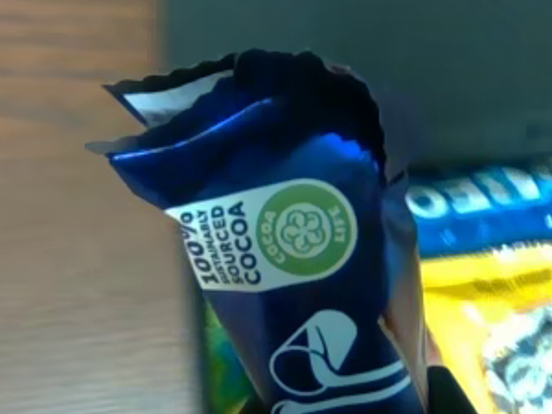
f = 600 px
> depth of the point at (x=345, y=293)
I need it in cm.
around 6.9 centimetres
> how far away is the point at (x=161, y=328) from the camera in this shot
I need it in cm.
around 25.3 centimetres
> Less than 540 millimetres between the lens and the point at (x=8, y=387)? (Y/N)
Y
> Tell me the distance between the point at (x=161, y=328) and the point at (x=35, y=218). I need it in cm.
around 6.8 centimetres
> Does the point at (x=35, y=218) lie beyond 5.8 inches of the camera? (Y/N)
Y
